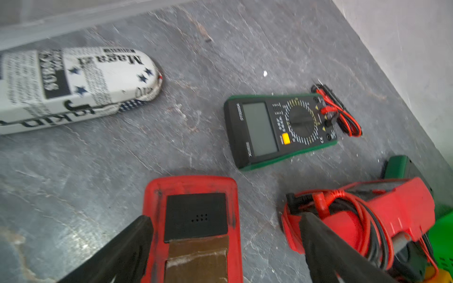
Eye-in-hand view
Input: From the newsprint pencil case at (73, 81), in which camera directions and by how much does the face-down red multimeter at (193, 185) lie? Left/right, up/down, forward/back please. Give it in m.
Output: 0.097 right, 0.085 down and 0.013 forward
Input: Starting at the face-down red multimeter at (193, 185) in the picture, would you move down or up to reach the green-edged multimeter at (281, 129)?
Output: up
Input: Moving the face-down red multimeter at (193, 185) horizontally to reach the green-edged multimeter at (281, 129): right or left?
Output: right
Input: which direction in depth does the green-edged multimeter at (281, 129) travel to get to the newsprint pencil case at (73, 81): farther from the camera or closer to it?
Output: closer
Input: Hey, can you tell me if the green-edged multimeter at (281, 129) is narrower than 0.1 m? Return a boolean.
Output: True
